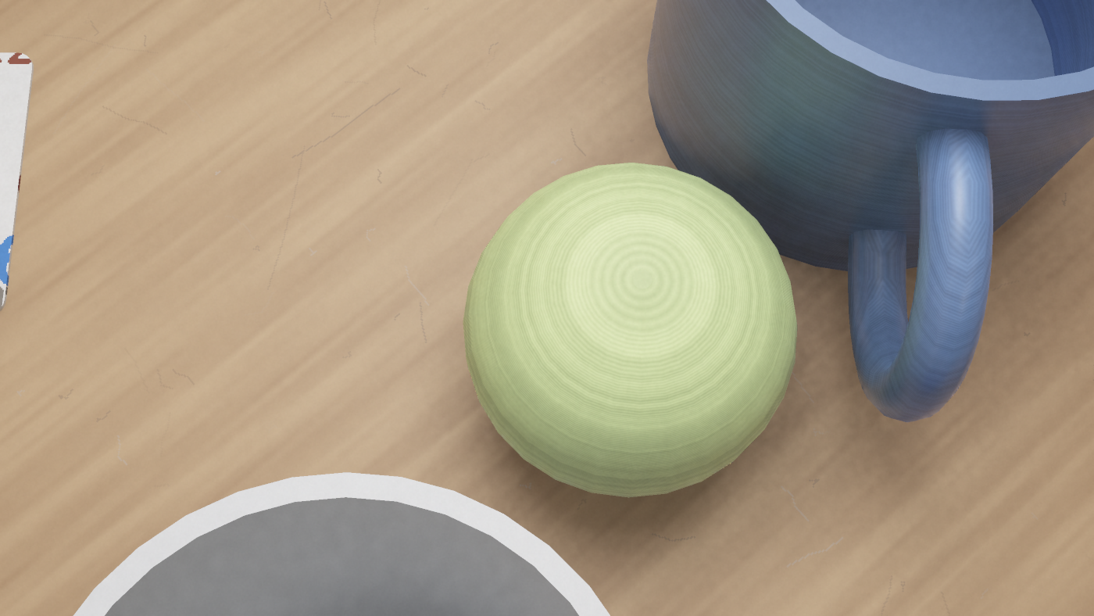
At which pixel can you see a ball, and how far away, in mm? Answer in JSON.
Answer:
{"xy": [630, 329], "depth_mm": 188}

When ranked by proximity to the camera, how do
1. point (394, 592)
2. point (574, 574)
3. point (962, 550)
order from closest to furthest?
point (574, 574) < point (394, 592) < point (962, 550)

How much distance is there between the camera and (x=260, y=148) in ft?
0.830

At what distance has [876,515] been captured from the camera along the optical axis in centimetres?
23.4

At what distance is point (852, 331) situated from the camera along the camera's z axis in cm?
22.2

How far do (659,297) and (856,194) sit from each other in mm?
45

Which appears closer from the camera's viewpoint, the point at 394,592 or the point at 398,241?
the point at 394,592

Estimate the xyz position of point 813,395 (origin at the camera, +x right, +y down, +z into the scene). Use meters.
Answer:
(0.049, 0.016, 0.240)

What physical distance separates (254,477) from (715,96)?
10.6cm

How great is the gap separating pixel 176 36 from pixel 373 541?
131mm

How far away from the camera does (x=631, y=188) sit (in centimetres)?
19.9

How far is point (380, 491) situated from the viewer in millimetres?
157

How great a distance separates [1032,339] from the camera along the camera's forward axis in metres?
0.244

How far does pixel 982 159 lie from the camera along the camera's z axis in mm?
182

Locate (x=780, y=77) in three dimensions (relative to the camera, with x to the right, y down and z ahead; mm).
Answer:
(34, -34, 191)

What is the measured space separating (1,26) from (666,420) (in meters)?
0.161

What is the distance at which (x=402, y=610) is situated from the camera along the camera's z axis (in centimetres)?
21.4

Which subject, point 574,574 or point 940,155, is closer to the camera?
point 574,574
